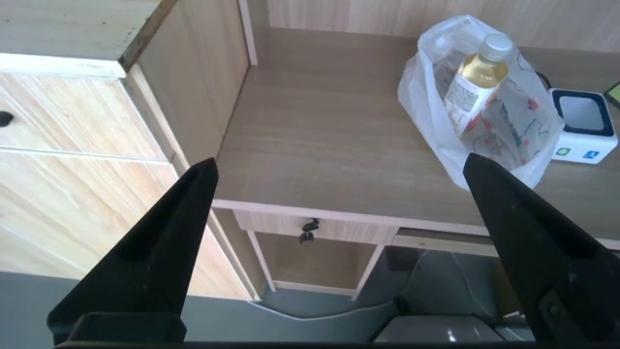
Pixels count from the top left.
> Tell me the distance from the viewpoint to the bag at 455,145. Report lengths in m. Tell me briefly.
Close to 0.440m.
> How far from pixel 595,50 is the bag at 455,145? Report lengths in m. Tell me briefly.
Straight line: 0.536m.
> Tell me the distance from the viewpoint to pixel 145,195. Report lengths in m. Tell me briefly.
Close to 0.461m.
